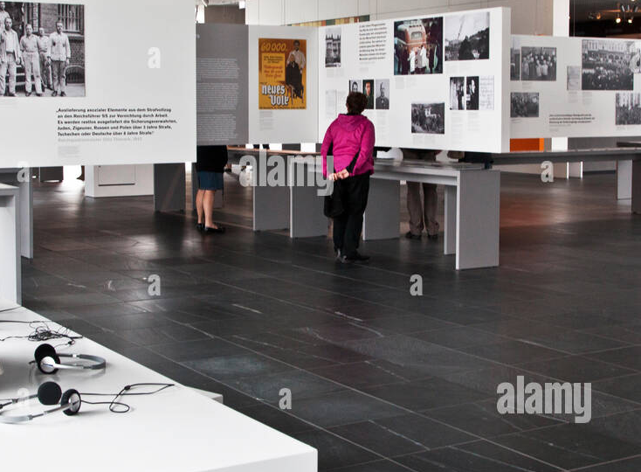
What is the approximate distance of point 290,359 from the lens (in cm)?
597

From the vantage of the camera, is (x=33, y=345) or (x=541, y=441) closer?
(x=33, y=345)

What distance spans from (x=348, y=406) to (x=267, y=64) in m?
5.95

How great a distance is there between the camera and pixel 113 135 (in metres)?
6.55

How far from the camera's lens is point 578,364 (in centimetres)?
587

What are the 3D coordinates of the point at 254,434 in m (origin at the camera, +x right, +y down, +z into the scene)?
(-0.14, 0.42, 2.20)

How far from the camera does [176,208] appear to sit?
14.3 m

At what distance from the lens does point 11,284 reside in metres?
7.27

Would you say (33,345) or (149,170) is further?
(149,170)

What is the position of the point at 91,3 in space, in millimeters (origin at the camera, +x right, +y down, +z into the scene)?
(-1425, -1441, 6395)

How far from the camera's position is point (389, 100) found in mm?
10657

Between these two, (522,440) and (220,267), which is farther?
(220,267)

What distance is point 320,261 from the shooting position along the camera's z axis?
32.2 feet

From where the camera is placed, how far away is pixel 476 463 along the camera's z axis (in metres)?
4.20

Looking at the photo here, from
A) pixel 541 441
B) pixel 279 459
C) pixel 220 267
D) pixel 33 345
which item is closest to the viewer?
pixel 279 459

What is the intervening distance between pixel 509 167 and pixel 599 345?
16324mm

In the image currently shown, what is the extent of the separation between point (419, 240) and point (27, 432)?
9.39 m

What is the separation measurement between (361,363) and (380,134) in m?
5.21

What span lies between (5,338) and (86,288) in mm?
5304

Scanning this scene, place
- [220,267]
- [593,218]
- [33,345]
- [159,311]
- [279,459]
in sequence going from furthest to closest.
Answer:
[593,218] → [220,267] → [159,311] → [33,345] → [279,459]

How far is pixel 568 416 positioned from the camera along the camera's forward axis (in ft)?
16.0

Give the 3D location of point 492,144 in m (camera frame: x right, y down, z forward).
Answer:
(1.58, -0.84, 9.56)

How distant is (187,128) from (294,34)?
162 inches
